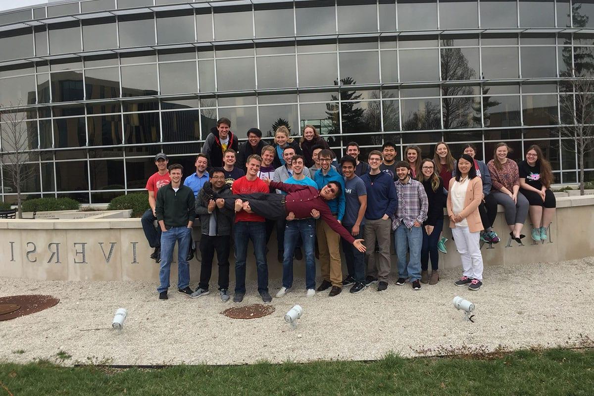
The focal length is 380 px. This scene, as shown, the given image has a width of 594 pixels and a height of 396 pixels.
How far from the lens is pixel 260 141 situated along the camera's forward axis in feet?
21.7

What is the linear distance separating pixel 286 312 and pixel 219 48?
49.5 ft

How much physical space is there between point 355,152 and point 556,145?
16074 millimetres

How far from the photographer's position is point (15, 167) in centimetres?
1738

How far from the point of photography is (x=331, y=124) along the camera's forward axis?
17203 mm

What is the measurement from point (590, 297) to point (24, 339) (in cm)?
719

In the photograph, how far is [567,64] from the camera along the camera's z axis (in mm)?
17766

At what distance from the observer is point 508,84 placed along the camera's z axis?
1747 centimetres

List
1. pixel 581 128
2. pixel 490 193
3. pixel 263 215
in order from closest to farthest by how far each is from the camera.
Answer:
pixel 263 215 < pixel 490 193 < pixel 581 128

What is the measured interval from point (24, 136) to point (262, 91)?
11.9 m

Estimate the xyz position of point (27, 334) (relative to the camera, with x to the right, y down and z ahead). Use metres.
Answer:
(-3.21, 1.63, 4.59)

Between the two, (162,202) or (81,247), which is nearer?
(162,202)

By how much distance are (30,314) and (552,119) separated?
2026 cm

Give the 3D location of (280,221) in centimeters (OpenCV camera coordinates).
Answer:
(-25, 37, 602)

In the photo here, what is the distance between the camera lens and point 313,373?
3.36 m

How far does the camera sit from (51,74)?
1827cm

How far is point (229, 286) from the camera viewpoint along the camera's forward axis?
20.7ft

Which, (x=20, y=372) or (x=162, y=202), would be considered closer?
(x=20, y=372)

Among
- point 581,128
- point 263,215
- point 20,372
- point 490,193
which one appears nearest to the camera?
point 20,372

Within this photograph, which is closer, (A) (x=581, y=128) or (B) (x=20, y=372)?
(B) (x=20, y=372)

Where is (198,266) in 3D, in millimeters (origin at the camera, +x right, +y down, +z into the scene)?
(-1702, 1179, 6652)

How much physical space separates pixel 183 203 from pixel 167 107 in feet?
43.1

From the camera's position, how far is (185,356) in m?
3.88
